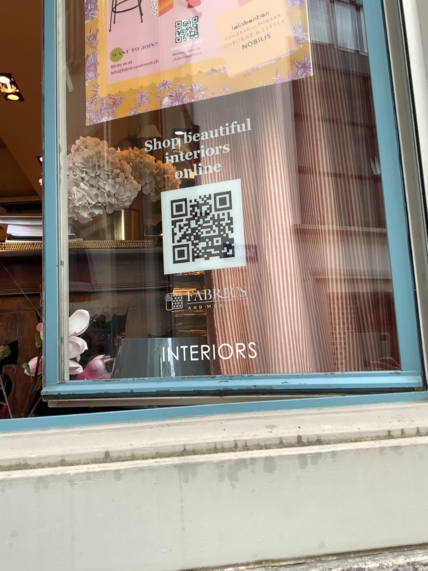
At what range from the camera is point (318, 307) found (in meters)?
1.16

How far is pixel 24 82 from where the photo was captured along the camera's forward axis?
3566mm

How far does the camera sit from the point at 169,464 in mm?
658

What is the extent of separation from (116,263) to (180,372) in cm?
48

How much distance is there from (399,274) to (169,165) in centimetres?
62

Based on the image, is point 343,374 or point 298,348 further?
point 298,348

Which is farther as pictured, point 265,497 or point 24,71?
point 24,71

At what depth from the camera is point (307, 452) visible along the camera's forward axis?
68 centimetres

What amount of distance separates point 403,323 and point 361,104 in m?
0.72

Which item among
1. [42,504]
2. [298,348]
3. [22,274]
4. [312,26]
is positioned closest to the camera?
[42,504]

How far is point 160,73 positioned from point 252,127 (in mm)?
271

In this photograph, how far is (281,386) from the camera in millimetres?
979

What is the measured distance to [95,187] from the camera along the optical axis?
4.74ft

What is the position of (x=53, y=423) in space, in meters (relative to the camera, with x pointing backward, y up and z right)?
(-0.76, -0.23, -0.25)

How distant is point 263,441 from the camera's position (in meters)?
0.70

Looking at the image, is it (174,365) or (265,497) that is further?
(174,365)

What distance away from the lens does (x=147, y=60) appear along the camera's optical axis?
1234 millimetres

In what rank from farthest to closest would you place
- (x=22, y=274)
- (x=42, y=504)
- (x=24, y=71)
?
(x=24, y=71) > (x=22, y=274) > (x=42, y=504)

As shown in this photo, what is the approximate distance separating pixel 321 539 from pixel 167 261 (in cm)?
70

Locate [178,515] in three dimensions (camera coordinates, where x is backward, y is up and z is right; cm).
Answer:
(-64, -32, -5)

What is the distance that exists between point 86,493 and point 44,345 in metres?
0.63

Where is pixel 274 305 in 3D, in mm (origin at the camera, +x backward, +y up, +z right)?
(-1174, -65, 151)

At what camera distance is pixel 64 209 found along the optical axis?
128 cm
